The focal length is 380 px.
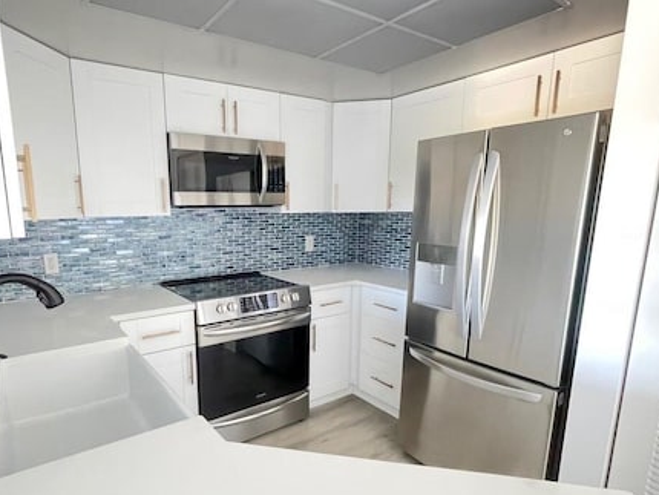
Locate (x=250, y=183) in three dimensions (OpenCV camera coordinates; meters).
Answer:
(-0.52, -0.40, 2.37)

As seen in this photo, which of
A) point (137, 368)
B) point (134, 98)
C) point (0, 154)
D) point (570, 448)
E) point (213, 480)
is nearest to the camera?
point (0, 154)

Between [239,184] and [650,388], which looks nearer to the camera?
[650,388]

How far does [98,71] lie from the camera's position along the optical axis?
185 centimetres

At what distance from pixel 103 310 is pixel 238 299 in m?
0.70

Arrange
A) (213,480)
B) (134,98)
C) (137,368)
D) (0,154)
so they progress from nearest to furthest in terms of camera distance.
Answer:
(0,154), (213,480), (137,368), (134,98)

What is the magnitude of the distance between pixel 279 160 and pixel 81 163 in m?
1.17

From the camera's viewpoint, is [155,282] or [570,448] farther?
[155,282]

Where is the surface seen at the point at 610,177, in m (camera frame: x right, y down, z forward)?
(0.94, -0.23, 1.47)

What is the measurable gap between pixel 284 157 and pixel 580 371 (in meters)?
1.93

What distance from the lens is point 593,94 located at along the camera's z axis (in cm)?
194

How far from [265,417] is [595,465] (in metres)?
1.59

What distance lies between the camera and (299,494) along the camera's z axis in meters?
0.57

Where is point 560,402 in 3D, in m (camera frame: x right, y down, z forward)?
(0.91, 0.64, 1.62)

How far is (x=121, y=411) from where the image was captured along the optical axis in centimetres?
115

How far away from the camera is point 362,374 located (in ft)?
8.81

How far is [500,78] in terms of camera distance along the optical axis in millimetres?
2241

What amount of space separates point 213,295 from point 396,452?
1440 millimetres

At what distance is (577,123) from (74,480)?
1.85 meters

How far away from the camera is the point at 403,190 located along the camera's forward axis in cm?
271

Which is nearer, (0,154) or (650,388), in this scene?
(0,154)

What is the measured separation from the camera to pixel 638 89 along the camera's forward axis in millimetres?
1426

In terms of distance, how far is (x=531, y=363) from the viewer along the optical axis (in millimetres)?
1659
